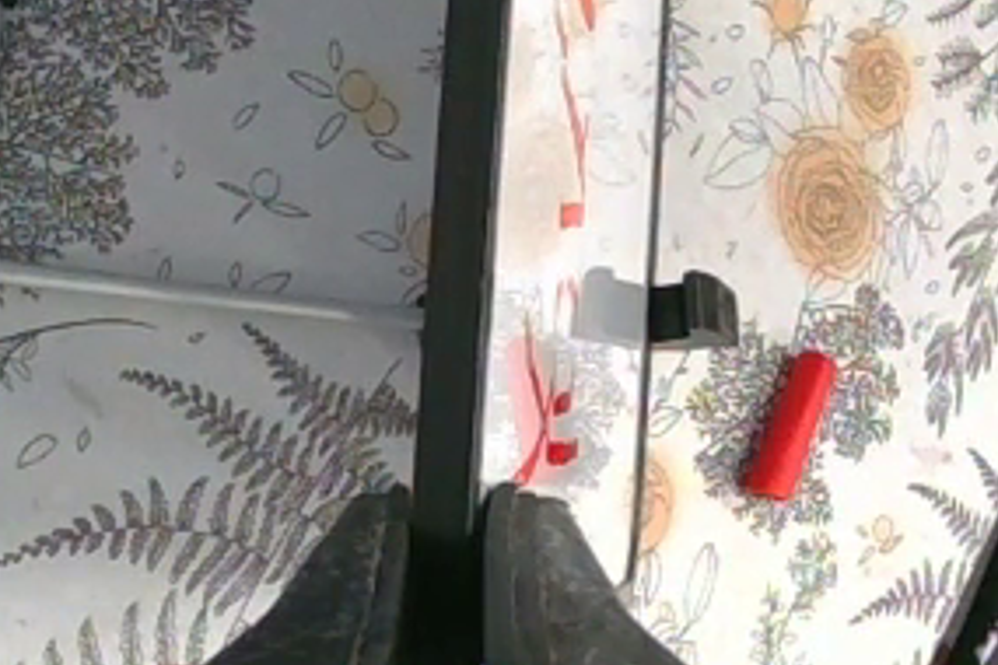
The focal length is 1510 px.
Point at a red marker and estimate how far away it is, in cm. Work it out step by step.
Pixel: (803, 386)
Edge pixels: (764, 494), (821, 354)
Span in pixels = sqrt((821 - 764)^2 + (494 - 354)^2) = 151 px
True span ≈ 4.0 cm
Distance = focal length * true span / span in pixels = 1510 * 4.0 / 151 = 40.0 cm
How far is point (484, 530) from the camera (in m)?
0.130
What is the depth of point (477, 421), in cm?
13.1
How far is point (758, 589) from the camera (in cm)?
38.9
